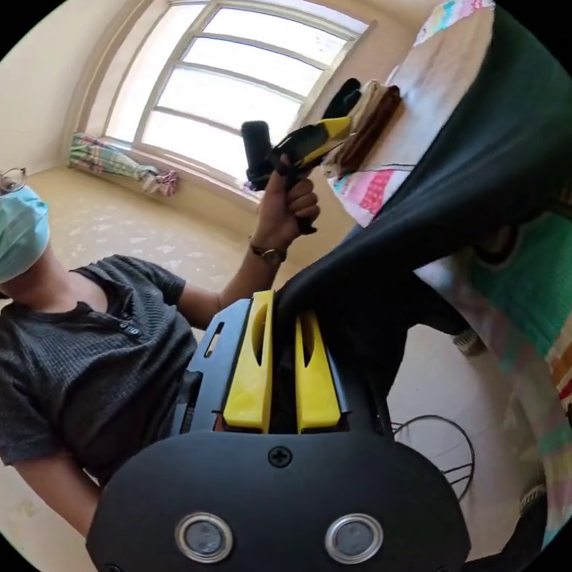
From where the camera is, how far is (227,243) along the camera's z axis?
5.232ft

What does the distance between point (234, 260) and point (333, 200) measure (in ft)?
3.008

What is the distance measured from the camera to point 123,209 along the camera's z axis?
4.037ft

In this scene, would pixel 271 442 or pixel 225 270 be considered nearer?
pixel 271 442

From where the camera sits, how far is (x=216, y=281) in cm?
116.4

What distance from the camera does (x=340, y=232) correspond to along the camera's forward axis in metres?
1.740

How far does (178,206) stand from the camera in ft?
5.369

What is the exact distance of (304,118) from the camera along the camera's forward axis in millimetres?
1265

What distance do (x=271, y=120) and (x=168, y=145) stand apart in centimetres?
100.2

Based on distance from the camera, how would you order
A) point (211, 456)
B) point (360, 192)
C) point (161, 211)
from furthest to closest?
point (161, 211)
point (360, 192)
point (211, 456)

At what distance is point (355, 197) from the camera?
1.788 feet

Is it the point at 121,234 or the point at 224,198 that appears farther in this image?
the point at 224,198

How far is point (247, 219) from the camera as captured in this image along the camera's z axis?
173.2cm

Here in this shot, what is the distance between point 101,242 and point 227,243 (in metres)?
0.922

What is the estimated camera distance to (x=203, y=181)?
1535mm

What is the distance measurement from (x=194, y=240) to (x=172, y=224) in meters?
0.254

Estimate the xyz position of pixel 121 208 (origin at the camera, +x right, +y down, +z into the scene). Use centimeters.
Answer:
(-126.3, -62.3, 122.1)

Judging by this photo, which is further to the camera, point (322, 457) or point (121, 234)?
point (121, 234)

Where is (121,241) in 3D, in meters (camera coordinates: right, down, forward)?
(-0.970, -0.280, 0.969)

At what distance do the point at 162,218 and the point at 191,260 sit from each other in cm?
57.0

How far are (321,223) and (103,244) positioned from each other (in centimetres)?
159.3

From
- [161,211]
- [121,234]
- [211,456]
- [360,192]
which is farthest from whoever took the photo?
[161,211]

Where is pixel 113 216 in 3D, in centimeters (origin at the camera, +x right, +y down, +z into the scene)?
(-121.4, -51.7, 110.8)
